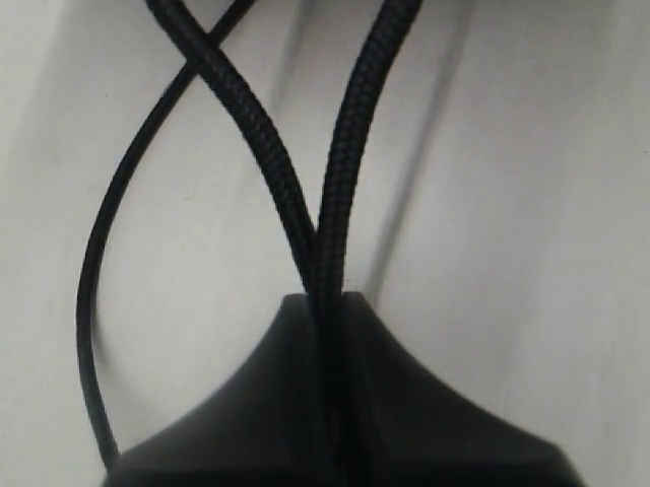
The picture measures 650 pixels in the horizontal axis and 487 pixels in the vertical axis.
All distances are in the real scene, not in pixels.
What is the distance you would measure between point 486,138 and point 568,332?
92mm

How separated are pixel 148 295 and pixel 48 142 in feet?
0.332

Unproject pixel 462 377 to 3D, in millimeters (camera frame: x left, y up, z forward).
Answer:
(-61, -69, 220)

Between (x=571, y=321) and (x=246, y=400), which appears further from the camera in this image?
(x=571, y=321)

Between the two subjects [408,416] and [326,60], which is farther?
[326,60]

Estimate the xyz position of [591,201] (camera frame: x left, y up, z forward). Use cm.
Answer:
(-11.9, 0.9, 22.3)

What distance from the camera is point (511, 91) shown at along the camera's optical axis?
23.4 cm

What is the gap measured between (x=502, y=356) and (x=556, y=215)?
0.218ft

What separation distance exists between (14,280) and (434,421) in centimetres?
25.8

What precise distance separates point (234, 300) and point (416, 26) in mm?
160

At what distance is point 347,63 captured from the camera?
0.811ft

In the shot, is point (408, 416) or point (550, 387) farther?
point (550, 387)

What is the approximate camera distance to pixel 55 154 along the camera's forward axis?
0.266 meters

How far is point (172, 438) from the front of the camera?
0.061 m

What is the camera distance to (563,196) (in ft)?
0.735

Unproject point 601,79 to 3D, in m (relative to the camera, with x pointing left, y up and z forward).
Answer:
(-0.128, 0.065, 0.232)

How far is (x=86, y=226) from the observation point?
0.842ft

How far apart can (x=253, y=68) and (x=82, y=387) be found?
17.6 cm

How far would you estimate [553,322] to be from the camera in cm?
21.9

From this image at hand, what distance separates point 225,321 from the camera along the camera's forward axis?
23.9 cm

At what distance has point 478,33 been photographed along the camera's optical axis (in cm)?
24.0
